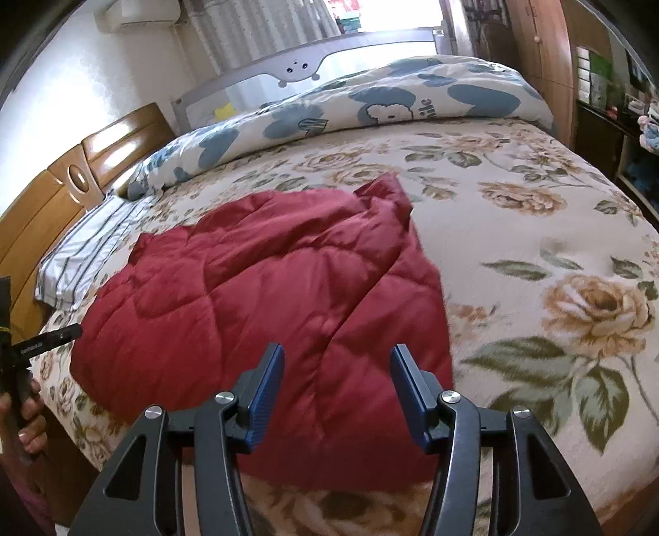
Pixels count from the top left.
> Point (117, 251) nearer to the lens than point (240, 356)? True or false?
false
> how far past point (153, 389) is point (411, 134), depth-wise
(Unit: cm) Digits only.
47.1
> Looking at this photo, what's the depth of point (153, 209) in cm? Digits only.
83.2
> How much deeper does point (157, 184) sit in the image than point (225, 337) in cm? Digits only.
76.6
